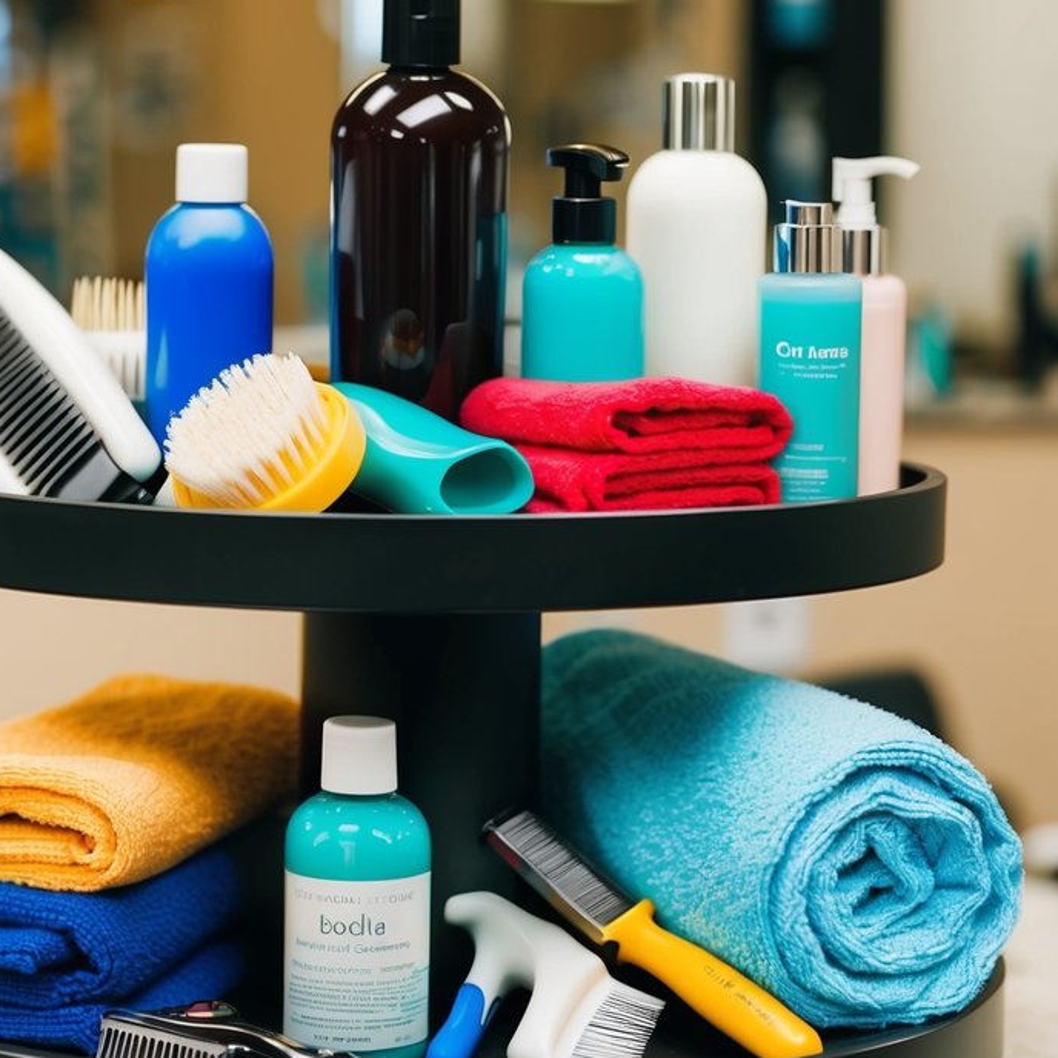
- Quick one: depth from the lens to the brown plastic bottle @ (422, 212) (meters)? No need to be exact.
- The depth is 1.3 meters.
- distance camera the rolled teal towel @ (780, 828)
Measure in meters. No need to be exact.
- Depth: 1.3 meters.
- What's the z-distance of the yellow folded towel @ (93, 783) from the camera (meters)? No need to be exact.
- Close to 1.3 meters.
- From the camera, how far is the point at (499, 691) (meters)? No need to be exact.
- Its depth is about 1.4 meters.
